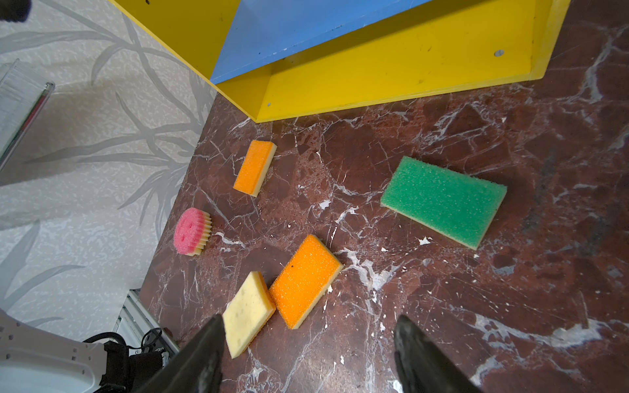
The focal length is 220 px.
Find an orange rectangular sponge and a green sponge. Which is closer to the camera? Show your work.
Orange rectangular sponge: pixel (302, 283), depth: about 33.0 cm
Green sponge: pixel (453, 202), depth: about 25.2 cm
Compare the depths: 25.2 < 33.0
Closer: green sponge
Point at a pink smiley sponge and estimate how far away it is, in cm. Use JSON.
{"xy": [193, 228], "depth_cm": 51.4}
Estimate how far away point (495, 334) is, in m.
0.22
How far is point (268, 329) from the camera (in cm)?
36.1
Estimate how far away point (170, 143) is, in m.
0.73
